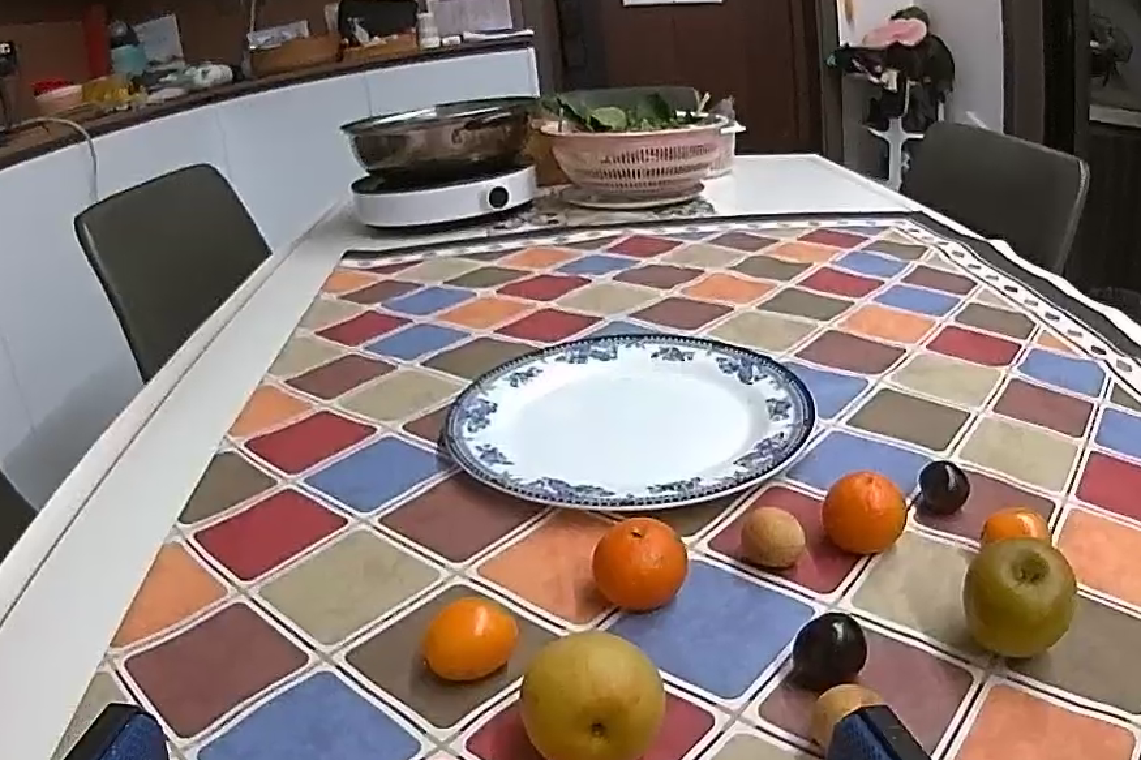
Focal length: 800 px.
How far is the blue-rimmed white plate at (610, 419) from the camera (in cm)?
47.0
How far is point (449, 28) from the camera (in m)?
2.069
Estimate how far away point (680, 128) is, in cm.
93.3
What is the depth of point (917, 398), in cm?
46.7
